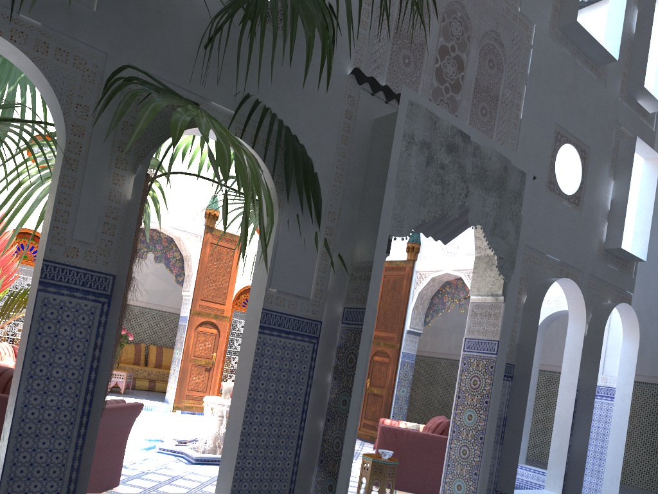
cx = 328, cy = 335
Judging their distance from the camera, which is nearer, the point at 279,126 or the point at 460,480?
the point at 279,126

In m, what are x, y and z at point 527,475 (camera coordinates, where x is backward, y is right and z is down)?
(-5.78, 2.04, 1.43)

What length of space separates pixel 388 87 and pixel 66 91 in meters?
1.75

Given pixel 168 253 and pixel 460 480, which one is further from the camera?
pixel 168 253

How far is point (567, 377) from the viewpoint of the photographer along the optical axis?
4532 millimetres

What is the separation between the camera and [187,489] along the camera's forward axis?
146 inches

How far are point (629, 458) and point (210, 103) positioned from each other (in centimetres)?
689

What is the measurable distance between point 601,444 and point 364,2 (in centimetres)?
427

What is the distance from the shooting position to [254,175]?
2240 millimetres

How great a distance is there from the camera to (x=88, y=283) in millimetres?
2338

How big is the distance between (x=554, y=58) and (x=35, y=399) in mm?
4210

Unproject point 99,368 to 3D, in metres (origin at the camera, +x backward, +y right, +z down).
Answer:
(-2.37, -0.97, 0.14)

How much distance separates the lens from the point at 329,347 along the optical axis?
10.3 feet

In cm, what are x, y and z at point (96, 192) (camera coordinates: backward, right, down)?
(-233, -96, -59)

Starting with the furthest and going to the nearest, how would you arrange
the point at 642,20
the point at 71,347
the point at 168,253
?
the point at 168,253 > the point at 642,20 > the point at 71,347

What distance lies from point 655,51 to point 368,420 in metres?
5.19

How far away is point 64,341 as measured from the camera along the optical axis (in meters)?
2.29

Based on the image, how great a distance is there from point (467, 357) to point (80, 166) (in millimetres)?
2586

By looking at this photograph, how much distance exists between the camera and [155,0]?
2428 mm

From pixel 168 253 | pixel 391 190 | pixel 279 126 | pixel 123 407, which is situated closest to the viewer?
pixel 279 126

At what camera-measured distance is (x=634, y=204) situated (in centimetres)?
538

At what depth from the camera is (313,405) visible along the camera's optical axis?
3.10 m

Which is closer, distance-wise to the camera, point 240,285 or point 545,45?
point 545,45
